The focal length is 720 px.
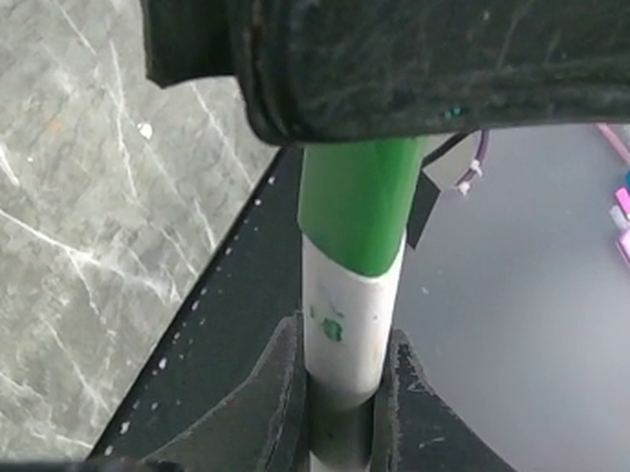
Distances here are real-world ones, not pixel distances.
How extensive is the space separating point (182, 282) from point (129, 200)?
5.4 cm

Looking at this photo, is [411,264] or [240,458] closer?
[240,458]

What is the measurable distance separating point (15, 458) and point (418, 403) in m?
0.289

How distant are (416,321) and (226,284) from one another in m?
0.155

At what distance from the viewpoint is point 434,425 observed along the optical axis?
0.297ft

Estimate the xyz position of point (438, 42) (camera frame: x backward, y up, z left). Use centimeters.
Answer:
(-5.0, 1.3, -0.9)

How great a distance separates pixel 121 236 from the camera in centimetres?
39.6

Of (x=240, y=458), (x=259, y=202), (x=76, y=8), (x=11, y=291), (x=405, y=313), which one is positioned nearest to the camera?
(x=240, y=458)

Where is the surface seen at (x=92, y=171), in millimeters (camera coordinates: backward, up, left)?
(-397, 35, 118)

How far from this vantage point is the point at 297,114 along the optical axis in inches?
1.83

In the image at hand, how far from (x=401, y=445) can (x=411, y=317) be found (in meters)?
0.429

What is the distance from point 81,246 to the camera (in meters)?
0.381

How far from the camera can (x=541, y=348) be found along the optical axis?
596 mm

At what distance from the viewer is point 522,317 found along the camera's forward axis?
593mm

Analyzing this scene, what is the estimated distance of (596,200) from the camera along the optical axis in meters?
0.727

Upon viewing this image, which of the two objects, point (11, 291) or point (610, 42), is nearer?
point (610, 42)

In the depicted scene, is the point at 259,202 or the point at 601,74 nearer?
the point at 601,74

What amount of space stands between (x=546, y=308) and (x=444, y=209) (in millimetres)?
142

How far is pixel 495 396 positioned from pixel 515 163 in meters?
0.224

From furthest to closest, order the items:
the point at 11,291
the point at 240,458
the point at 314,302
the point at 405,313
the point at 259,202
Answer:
the point at 405,313 → the point at 259,202 → the point at 11,291 → the point at 314,302 → the point at 240,458

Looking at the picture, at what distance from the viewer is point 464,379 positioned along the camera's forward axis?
525 mm

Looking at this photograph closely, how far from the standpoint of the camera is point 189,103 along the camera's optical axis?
1.471 feet

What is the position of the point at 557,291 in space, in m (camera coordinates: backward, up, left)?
(-0.636, -0.051, -0.221)
